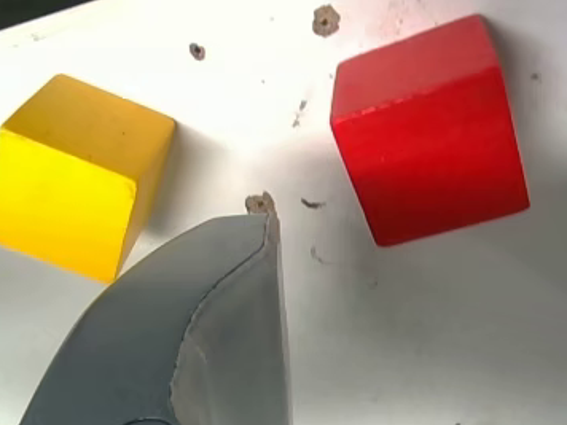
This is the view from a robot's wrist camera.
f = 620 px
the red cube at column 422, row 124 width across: 1.6 inches
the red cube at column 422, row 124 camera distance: 5.7 inches
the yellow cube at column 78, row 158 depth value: 6.5 inches
